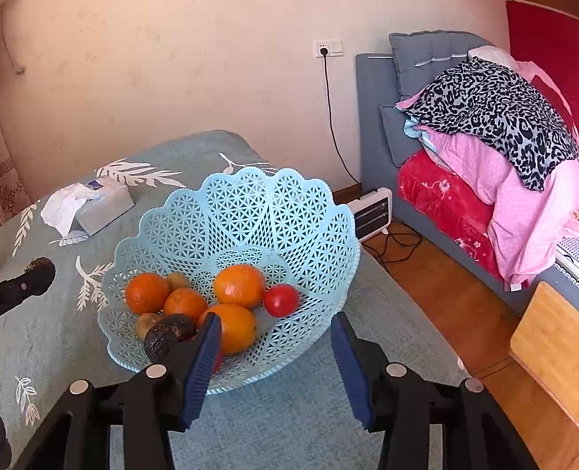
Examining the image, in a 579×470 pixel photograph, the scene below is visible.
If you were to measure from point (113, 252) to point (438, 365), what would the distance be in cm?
37.2

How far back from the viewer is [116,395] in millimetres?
60

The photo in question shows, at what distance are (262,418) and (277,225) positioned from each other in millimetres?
174

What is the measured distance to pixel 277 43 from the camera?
40.07 inches

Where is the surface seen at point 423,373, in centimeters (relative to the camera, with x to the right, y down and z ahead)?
(9.3, 9.2, 15.2)

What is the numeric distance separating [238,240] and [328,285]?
0.12 metres

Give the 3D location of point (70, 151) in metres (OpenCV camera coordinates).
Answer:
(-0.898, -0.370, 0.822)

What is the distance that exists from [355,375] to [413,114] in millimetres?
1362

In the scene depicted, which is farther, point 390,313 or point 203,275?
point 203,275

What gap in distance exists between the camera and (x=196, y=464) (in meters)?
0.12

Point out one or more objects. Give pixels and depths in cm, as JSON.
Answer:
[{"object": "tomato", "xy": [281, 300], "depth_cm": 19.7}]

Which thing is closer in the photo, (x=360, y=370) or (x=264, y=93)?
(x=360, y=370)

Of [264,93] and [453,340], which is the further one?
[264,93]

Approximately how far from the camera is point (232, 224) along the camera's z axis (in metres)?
0.28

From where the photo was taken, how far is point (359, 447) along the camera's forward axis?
122 mm

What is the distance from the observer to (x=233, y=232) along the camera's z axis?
280mm

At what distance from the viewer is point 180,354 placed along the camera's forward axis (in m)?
0.08

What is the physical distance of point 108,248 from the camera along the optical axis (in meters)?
0.31
